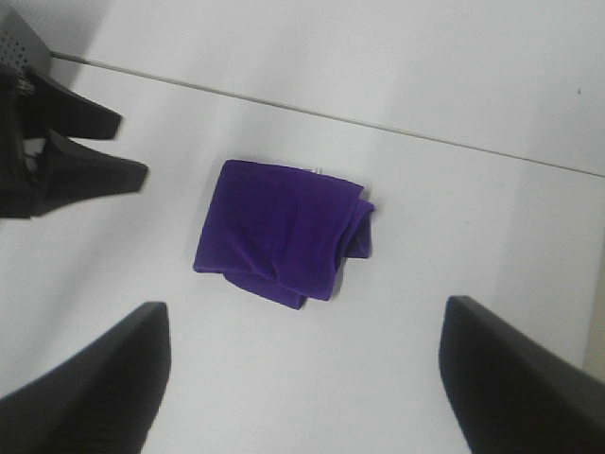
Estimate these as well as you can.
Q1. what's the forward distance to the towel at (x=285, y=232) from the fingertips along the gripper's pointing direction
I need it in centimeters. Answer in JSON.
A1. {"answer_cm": 35.4}

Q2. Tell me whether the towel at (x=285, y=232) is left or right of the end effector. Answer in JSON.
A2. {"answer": "left"}

